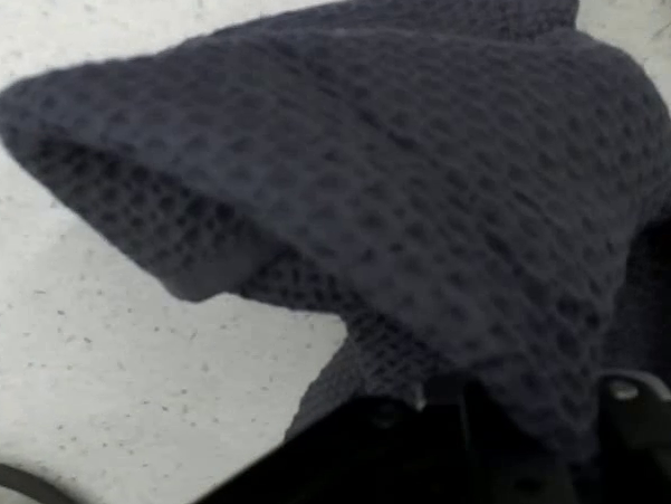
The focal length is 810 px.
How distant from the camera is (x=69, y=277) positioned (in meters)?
0.305

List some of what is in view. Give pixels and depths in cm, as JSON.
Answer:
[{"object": "crumpled dark-grey waffle-weave cloth", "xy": [370, 158], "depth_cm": 11.9}]

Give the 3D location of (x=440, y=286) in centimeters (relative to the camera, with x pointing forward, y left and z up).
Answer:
(11.5, -1.5, -0.5)

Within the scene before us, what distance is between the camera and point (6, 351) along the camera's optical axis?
1.051ft

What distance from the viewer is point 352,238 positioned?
114 millimetres

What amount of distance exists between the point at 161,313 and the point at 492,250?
0.694 ft

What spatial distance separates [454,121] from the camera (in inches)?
4.89

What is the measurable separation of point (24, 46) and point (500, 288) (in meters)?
0.207

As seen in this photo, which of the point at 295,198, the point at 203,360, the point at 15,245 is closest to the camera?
the point at 295,198

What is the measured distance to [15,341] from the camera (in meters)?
0.318

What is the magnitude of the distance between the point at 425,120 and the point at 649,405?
0.178ft

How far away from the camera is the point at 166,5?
260mm

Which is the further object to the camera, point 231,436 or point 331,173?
point 231,436

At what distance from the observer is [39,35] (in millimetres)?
265

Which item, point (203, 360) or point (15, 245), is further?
point (203, 360)

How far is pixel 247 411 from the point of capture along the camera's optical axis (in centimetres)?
33.0

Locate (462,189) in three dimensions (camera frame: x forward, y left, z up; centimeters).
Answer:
(12.0, -1.9, 0.9)

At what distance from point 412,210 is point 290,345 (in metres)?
0.206
